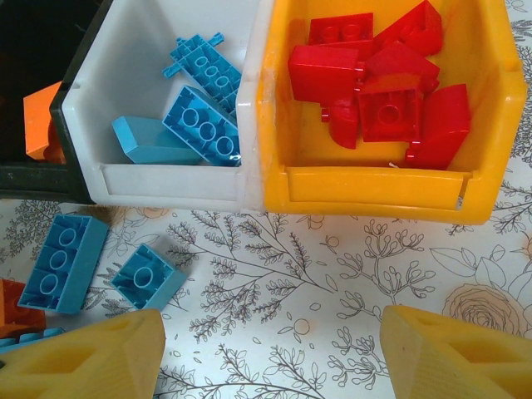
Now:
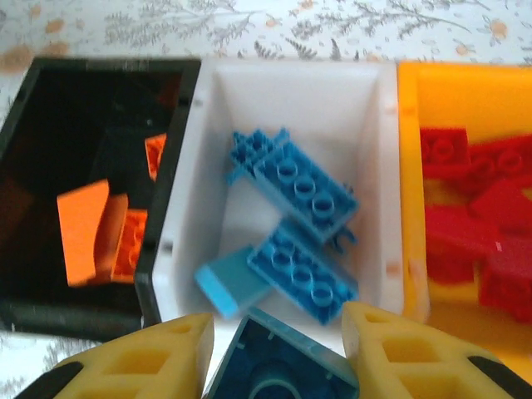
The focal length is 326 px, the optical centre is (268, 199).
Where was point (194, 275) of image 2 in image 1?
[111, 124]
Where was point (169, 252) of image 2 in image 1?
[78, 88]
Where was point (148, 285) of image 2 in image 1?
[60, 114]
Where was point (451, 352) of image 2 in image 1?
on the gripper
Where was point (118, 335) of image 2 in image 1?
[52, 183]
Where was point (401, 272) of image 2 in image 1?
[256, 81]
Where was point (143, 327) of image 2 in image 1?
[66, 167]
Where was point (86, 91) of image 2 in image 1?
[54, 9]
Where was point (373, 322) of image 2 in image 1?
on the gripper
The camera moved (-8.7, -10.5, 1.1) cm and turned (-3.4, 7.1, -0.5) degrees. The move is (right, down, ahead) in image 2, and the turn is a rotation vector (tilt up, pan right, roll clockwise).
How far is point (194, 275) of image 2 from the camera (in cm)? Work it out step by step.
In image 1: (111, 124)
Lens distortion: small
Corrected for the turn = (111, 124) rotated by (3.4, -7.1, 0.5) degrees = (55, 95)
Shift in y = 95 − 275 = -180 px
Pixels from centre = 95 − 199 = -104 px
Depth = (focal length × move down − pixels from centre × move ahead) ÷ shift = (326 × (-10.5) − (-104) × 1.1) ÷ (-180) = (-3423 − (-114.4)) ÷ (-180) = -3308.6 ÷ (-180) = 18.4 cm
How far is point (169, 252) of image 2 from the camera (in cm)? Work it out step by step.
In image 1: (78, 88)
Lens distortion: small
Corrected for the turn = (78, 88) rotated by (3.4, -7.1, 0.5) degrees = (15, 53)
Shift in y = 53 − 252 = -199 px
Pixels from centre = 53 − 199 = -146 px
Depth = (focal length × move down − pixels from centre × move ahead) ÷ shift = (326 × (-10.5) − (-146) × 1.1) ÷ (-199) = (-3423 − (-160.6)) ÷ (-199) = -3262.4 ÷ (-199) = 16.4 cm
